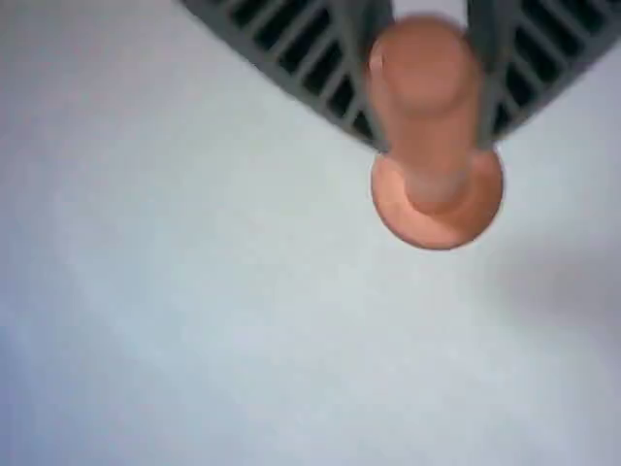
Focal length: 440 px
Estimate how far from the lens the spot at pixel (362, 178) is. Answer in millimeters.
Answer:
194 millimeters
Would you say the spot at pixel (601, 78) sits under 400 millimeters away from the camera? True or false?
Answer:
true
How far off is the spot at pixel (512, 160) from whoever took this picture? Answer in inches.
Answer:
7.6 inches
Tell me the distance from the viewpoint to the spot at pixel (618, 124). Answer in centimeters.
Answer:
18.8 centimeters
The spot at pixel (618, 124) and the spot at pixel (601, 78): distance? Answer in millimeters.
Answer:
23 millimeters
